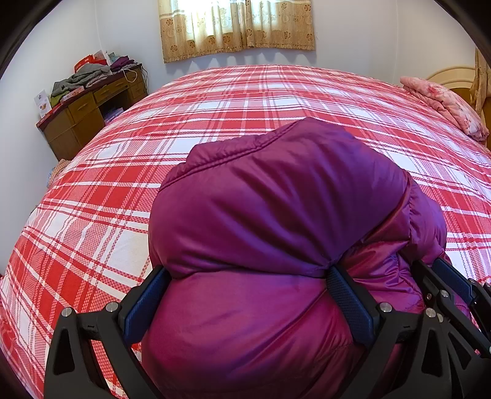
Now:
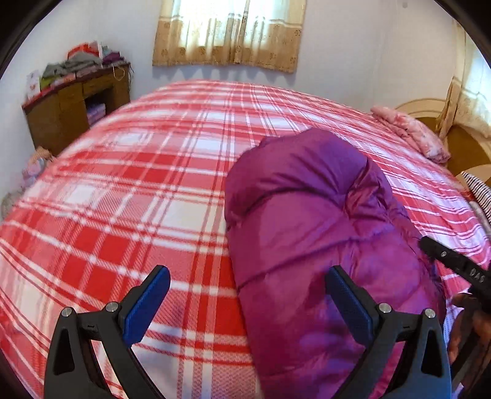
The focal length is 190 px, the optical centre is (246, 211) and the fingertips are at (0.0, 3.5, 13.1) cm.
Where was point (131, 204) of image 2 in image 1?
[89, 236]
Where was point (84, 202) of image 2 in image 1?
[57, 233]
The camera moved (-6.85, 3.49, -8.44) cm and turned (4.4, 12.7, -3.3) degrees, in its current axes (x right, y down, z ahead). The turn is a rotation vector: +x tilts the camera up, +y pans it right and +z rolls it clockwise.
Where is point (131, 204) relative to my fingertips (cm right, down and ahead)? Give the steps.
In image 1: (89, 236)
Lens distortion: too large to triangulate
Depth by eye ≈ 19.3 cm
Right of the camera ≈ -13.5 cm
Down from the camera ≈ -0.8 cm
From the fingertips = (right, down, depth) − fingertips = (-13.5, -0.8, 19.3) − (0.0, 3.5, 13.1) = (-13.5, -4.3, 6.2) cm
Between the fingers? no
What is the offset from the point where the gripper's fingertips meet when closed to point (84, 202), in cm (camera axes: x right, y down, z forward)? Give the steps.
In image 1: (57, 233)
Lens distortion: too large to triangulate
Depth by eye ≈ 17.7 cm
Right of the camera ≈ -20.9 cm
Down from the camera ≈ -1.2 cm
From the fingertips = (right, down, depth) − fingertips = (-20.9, -1.2, 17.7) − (0.0, 3.5, 13.1) = (-20.9, -4.7, 4.6) cm
Between the fingers? no
